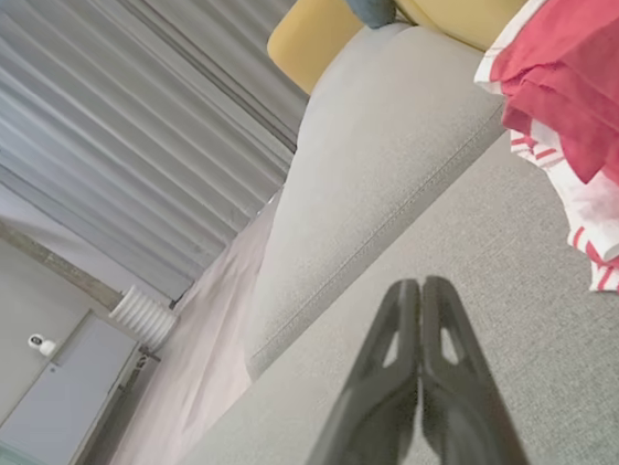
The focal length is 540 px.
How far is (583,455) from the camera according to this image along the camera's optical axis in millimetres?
175

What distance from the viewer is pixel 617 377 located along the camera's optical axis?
0.182 m

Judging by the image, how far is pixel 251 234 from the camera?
3.804m

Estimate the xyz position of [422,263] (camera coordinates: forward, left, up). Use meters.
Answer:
(0.375, -0.079, -0.022)

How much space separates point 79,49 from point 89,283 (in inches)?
58.97

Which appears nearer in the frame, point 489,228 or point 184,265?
point 489,228

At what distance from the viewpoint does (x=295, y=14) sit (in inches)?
113.46

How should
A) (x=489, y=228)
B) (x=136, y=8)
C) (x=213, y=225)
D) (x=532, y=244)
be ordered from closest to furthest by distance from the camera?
(x=532, y=244) → (x=489, y=228) → (x=136, y=8) → (x=213, y=225)

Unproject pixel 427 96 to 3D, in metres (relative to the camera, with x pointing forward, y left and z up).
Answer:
(0.785, -0.172, 0.199)

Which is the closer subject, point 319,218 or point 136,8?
point 319,218

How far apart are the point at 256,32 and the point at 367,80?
2612 millimetres

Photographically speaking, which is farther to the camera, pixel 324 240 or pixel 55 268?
pixel 55 268

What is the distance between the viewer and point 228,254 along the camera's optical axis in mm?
3913

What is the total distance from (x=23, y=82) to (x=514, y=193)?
4196 millimetres

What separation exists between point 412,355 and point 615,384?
0.468 feet

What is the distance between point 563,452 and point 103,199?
4312 millimetres

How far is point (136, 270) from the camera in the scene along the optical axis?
4.416 m

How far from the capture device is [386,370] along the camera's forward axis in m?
0.080

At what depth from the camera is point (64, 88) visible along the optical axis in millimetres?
3924

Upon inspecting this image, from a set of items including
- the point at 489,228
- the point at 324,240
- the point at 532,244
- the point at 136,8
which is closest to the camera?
the point at 532,244

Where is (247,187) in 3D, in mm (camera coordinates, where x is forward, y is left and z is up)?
(4107, 429, 324)

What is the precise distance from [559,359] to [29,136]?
4.365m

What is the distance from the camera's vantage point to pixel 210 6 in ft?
12.071
